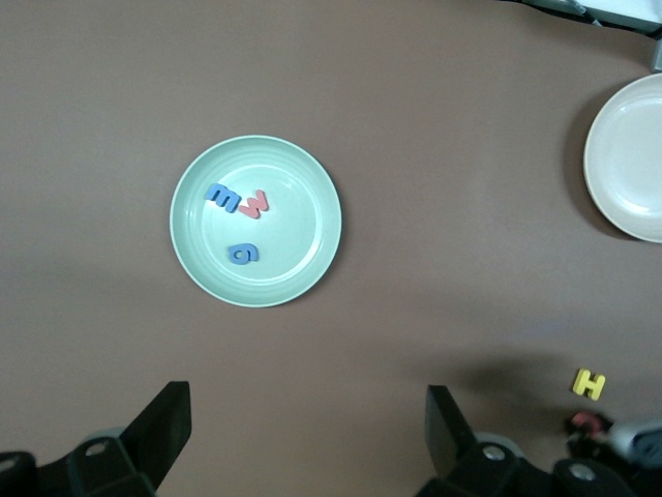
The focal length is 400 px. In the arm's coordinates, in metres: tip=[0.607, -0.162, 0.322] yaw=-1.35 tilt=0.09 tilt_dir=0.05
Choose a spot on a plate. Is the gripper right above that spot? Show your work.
Plate: at (288, 223)
Going straight down, the gripper lands at: (322, 302)
Error right in the picture: about -0.040 m
Error up in the picture: about 0.098 m
Picture right, in the arm's axes = (cos(yaw), sin(yaw)) = (cos(-1.35), sin(-1.35)) = (0.219, -0.976)
Picture up, in the arm's axes = (-sin(yaw), cos(yaw)) = (0.976, 0.219)
Move = error right * picture right + error up * picture up = -0.040 * (0.219, -0.976) + 0.098 * (0.976, 0.219) = (0.087, 0.061) m
Target = tip + move = (0.607, -0.162) + (0.087, 0.061) = (0.694, -0.101) m
Length of the move = sqrt(0.087^2 + 0.061^2) = 0.106 m
Lined up (within 0.02 m)? 0.106 >= 0.02, so no
